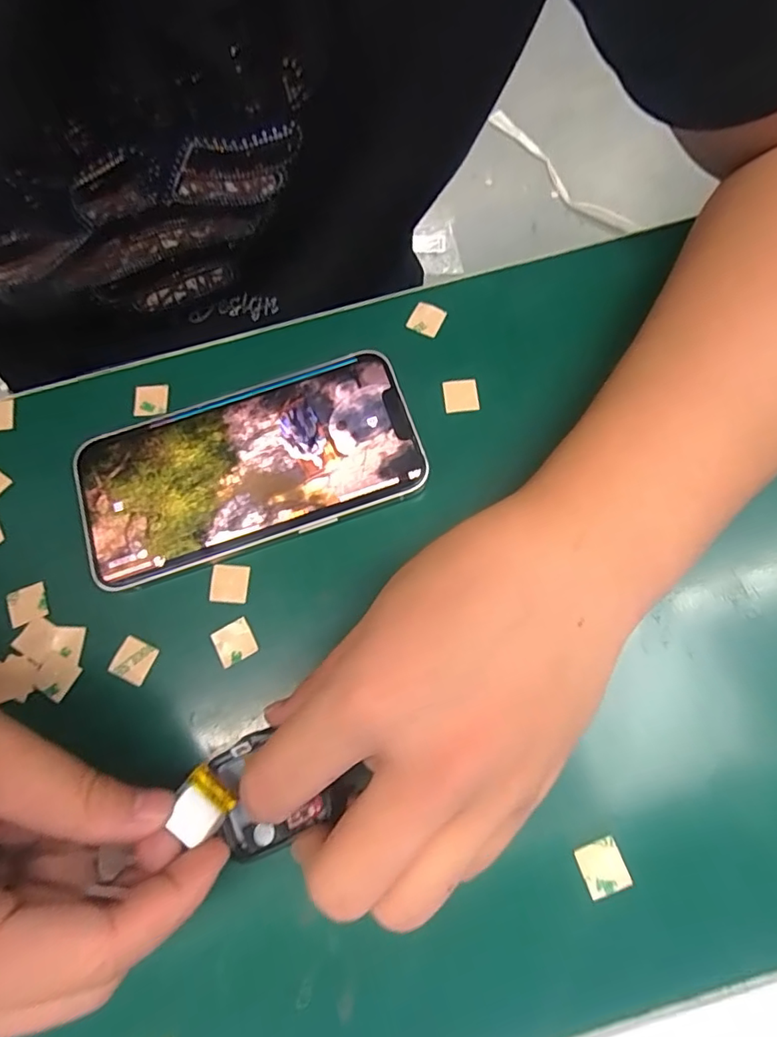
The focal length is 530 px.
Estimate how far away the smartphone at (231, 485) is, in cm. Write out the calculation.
Edges: (85, 528), (412, 419)
Actual size across the line of sight ≈ 15.0 cm
Size in pixels = √((412 − 85)² + (528 − 419)²) = 345 px
Distance = focal length × actual size ÷ size in pixels = 530 × 15.0 ÷ 345 = 23.0 cm
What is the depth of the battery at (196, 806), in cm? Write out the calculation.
Edges: (221, 782), (175, 838)
Actual size across the line of sight ≈ 2.5 cm
Size in pixels = √((221 − 175)² + (838 − 782)²) = 72 px
Distance = focal length × actual size ÷ size in pixels = 530 × 2.5 ÷ 72 = 18.4 cm
